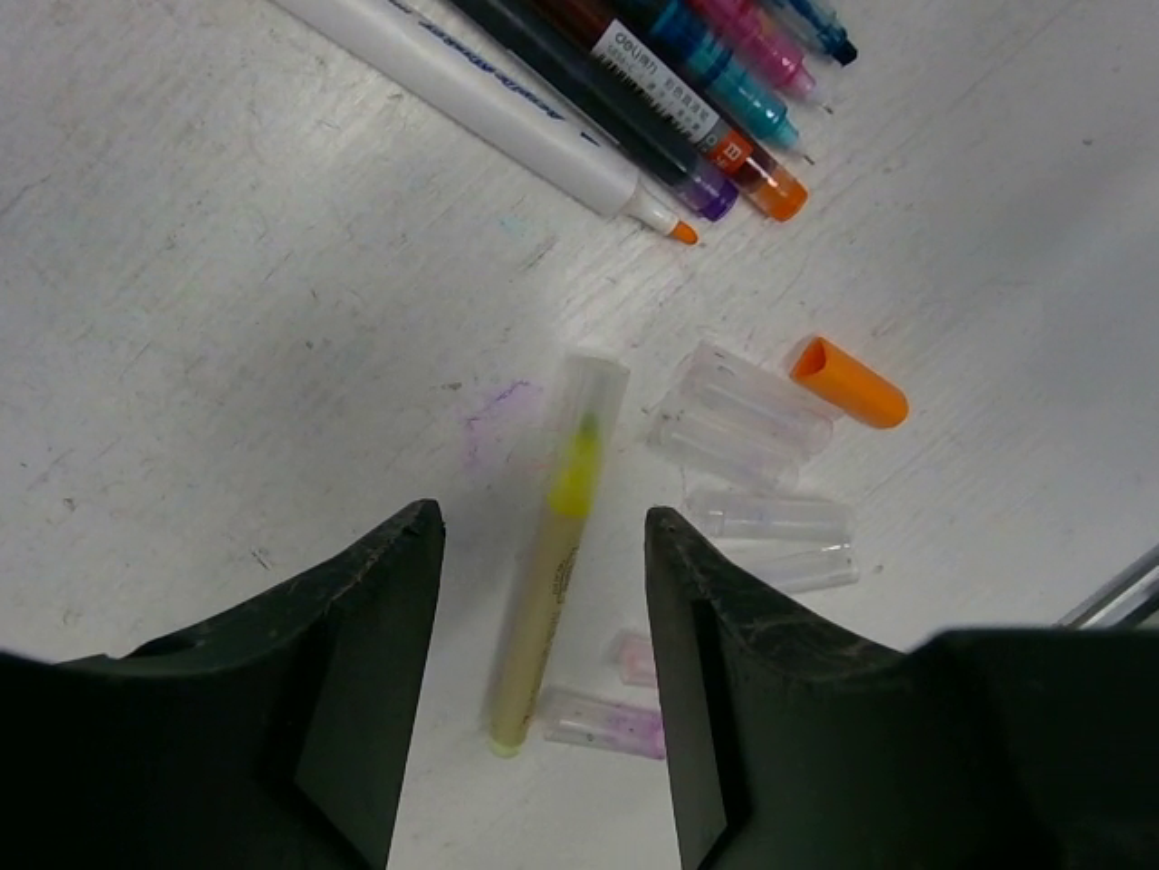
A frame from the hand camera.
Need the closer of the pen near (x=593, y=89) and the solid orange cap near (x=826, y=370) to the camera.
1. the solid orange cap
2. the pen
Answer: 2
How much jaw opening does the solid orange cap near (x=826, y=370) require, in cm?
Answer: 1.2 cm
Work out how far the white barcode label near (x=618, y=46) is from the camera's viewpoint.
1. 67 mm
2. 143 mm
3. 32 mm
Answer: 2
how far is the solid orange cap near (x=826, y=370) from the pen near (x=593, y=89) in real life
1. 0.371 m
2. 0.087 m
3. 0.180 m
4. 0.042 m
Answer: 2
